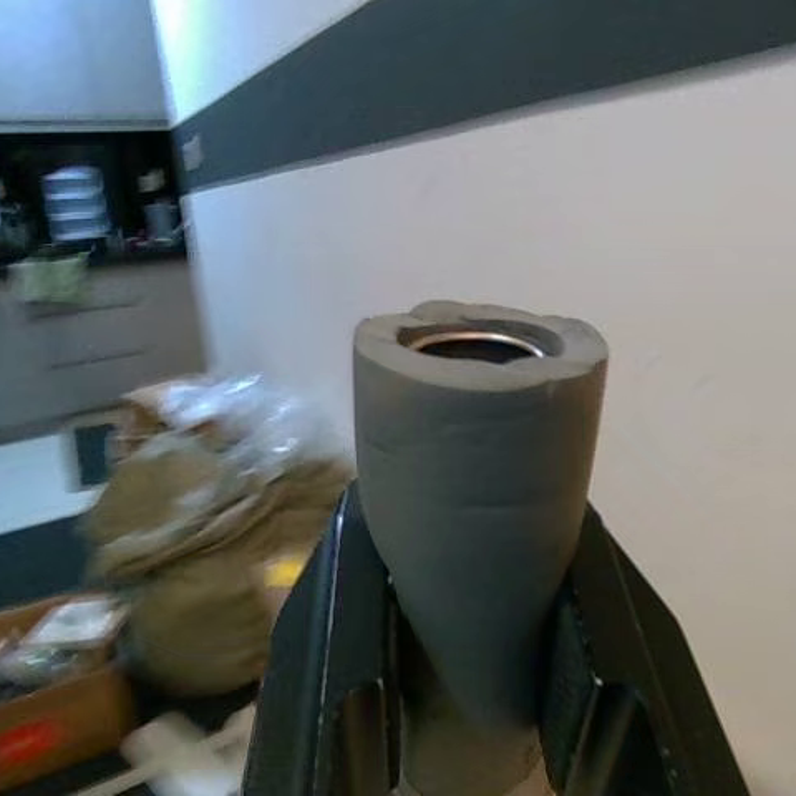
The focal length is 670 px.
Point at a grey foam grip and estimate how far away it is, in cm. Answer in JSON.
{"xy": [475, 448], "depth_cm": 6.2}
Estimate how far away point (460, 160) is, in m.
0.92
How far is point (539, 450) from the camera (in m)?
0.06
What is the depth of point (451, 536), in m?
0.07
